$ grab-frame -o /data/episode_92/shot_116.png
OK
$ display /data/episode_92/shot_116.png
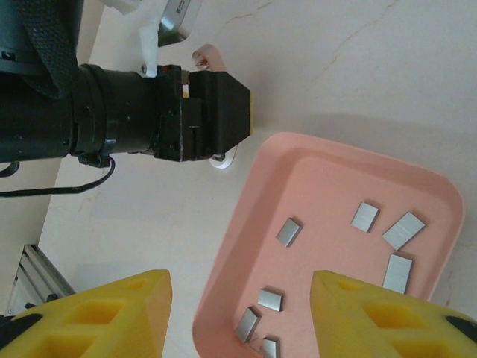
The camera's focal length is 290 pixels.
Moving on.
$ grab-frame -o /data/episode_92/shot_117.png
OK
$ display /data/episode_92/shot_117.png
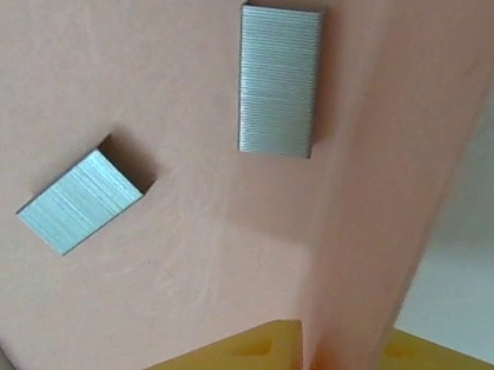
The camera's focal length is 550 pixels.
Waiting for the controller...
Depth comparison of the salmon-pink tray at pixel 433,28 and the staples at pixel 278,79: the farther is the staples.
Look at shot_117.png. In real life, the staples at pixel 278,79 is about 1.0 inches long.
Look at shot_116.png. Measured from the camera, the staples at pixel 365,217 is 7.8 inches away.
